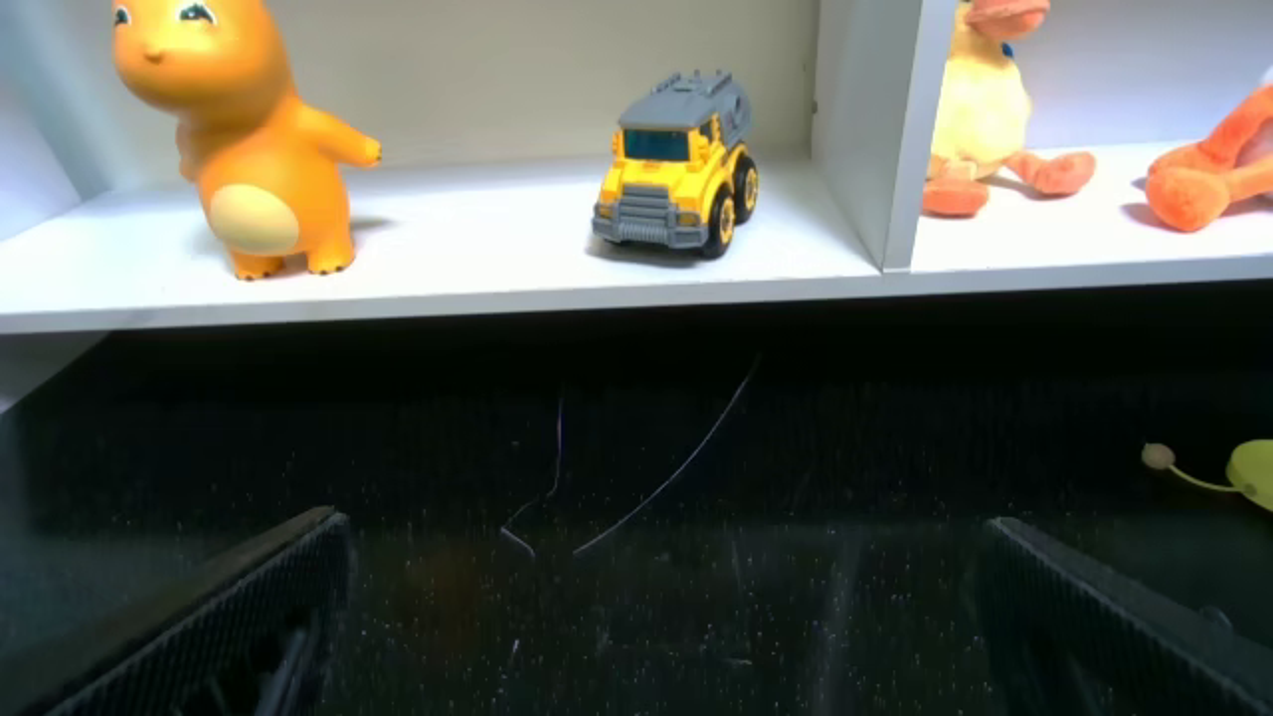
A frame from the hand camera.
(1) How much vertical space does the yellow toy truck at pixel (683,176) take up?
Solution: approx. 6.9 cm
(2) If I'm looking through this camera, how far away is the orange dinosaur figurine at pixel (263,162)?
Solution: approx. 29.1 cm
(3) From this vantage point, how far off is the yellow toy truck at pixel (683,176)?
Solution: approx. 28.8 cm
